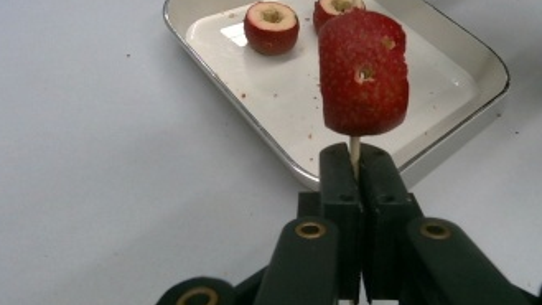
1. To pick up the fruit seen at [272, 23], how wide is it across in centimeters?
approximately 2.8 cm
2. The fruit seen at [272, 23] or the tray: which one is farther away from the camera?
the tray
